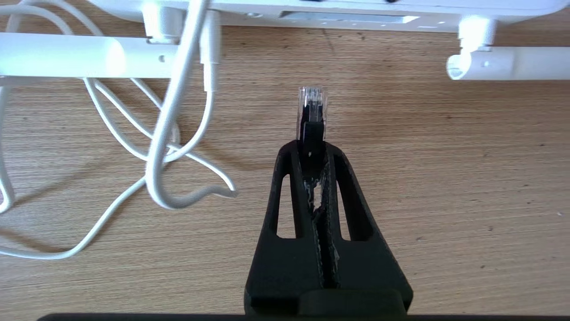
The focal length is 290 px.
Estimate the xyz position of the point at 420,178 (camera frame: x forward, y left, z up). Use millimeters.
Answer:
(166, -78, -8)

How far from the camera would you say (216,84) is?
11.5 centimetres

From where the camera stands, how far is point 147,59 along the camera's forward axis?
0.11 m

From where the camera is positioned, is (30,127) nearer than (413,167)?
Yes

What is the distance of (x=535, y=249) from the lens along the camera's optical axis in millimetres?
190

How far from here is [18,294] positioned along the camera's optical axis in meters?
0.15

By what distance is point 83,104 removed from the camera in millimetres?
132

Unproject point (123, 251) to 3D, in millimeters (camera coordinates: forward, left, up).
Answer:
(151, 86, -46)

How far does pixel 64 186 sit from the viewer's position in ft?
0.46

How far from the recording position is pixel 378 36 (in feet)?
0.47

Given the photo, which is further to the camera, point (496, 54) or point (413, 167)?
point (413, 167)

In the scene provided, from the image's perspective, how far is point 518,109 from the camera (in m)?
0.17

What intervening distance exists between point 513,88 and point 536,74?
0.03 m

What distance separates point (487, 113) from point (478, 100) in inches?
0.40

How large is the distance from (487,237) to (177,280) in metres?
0.19

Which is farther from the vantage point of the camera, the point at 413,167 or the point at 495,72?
the point at 413,167

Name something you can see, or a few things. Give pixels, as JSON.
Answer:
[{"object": "ethernet cable", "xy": [311, 107]}]

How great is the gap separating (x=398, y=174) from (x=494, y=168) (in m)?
0.06
